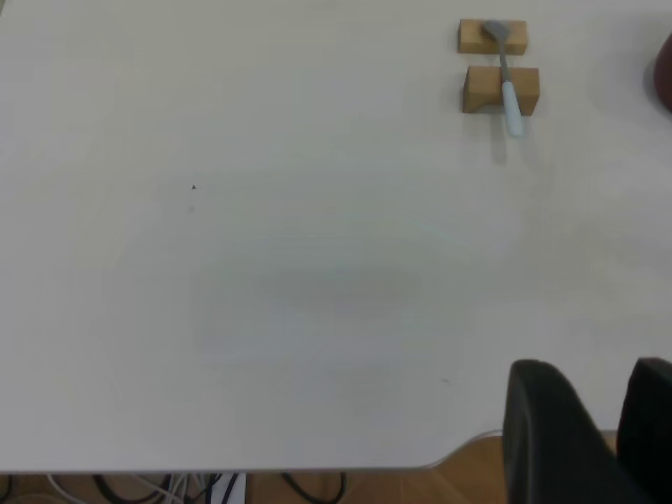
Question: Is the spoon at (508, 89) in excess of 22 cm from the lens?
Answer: yes

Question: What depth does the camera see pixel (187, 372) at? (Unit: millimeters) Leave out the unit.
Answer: 499

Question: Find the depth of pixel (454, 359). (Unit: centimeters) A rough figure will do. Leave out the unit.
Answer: 50

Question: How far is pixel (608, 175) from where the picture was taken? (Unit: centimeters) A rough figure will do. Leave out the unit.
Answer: 56

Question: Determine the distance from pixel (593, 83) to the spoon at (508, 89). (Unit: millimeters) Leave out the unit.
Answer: 111

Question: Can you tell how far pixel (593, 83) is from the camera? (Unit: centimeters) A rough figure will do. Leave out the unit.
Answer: 60

